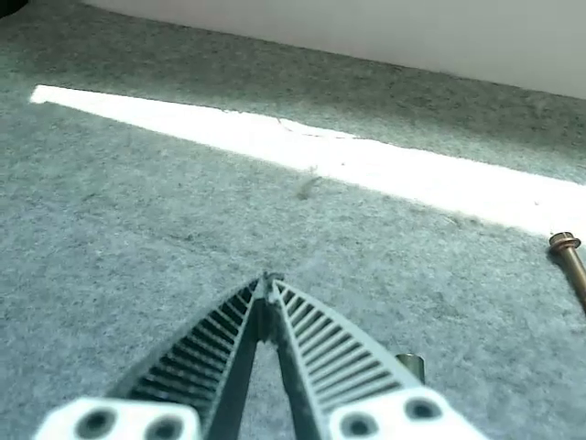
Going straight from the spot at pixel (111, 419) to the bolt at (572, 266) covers 31cm.
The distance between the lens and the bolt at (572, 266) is 28cm.
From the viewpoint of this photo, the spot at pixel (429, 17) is 42cm away.
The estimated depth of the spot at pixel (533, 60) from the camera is 42cm.
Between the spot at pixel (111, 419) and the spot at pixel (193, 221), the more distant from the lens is the spot at pixel (193, 221).
